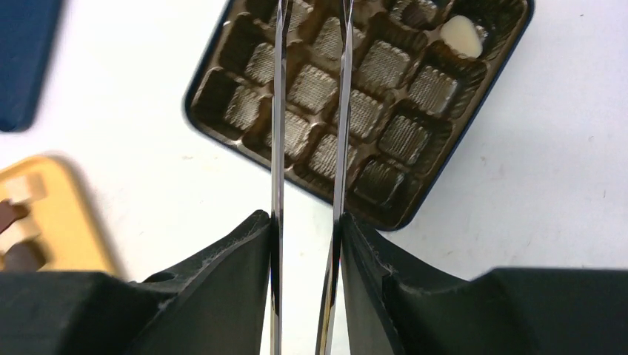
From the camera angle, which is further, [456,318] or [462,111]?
[462,111]

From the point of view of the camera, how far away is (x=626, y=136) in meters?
0.245

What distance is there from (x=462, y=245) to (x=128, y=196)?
0.308 meters

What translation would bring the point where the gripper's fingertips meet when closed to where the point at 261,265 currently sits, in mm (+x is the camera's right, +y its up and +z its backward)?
(-15, -13, 38)

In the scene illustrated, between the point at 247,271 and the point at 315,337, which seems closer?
the point at 247,271

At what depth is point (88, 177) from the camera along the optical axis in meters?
0.310

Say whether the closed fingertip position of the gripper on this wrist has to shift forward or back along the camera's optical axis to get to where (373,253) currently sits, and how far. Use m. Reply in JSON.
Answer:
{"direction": "back", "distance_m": 0.058}

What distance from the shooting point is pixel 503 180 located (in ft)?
0.853

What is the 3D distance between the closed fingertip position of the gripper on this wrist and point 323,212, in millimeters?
135

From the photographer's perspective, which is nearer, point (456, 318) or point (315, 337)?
point (456, 318)

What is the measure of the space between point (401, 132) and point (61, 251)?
348 mm

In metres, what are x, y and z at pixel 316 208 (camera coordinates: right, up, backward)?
(0.004, -0.027, -0.283)

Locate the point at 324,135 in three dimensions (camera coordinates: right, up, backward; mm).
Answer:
(11, 35, -269)

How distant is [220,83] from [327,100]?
0.086m

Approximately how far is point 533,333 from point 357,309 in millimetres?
70

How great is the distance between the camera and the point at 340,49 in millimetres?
261

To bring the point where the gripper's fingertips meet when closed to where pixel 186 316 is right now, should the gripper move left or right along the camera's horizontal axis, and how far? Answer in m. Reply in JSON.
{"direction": "left", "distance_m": 0.016}

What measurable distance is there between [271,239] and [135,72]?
0.250 m

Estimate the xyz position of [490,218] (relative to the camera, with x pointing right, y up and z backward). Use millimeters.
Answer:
(148, -34, -264)

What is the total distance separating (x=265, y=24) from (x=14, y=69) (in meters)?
0.264

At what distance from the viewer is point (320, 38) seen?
0.260 m

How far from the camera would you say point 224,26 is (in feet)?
0.736

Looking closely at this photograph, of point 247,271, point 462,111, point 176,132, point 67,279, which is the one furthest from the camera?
point 176,132

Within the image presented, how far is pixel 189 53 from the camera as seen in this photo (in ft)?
0.931

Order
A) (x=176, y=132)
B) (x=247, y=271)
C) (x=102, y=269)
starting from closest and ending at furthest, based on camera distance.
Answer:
1. (x=247, y=271)
2. (x=176, y=132)
3. (x=102, y=269)

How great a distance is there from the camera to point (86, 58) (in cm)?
29.7

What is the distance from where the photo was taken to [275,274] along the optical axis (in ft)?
0.450
